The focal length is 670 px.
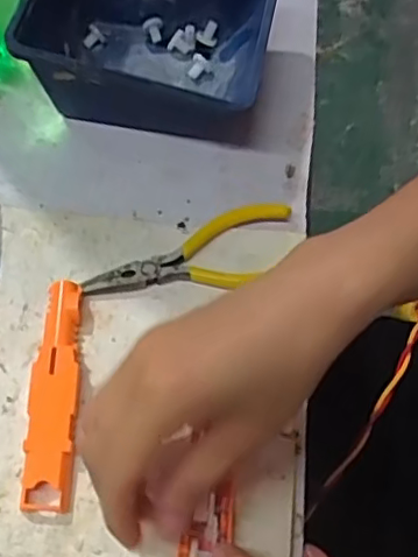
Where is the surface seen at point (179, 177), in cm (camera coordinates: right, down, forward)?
(-1.9, -5.9, 40.5)

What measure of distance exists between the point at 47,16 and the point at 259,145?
0.144 m

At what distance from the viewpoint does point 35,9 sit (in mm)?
379

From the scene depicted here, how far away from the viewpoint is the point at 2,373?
1.091 feet

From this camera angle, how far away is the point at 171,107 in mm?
391

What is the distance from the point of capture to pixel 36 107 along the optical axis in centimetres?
42.0

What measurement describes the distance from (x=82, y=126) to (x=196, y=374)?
0.759 ft

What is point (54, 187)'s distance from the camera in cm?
39.4

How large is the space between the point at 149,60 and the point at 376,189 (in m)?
0.881

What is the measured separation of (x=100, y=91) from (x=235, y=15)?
0.367ft

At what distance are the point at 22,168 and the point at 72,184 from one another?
3.3cm

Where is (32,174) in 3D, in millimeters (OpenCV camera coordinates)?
(-107, -62, 397)

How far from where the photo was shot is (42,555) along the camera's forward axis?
0.288 metres

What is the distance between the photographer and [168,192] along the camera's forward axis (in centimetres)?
39.7

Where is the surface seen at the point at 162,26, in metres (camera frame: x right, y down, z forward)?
(-0.033, -0.164, 0.455)

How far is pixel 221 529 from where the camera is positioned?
0.954 feet

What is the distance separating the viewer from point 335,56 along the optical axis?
1375 millimetres

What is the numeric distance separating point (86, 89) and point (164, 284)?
12.3cm
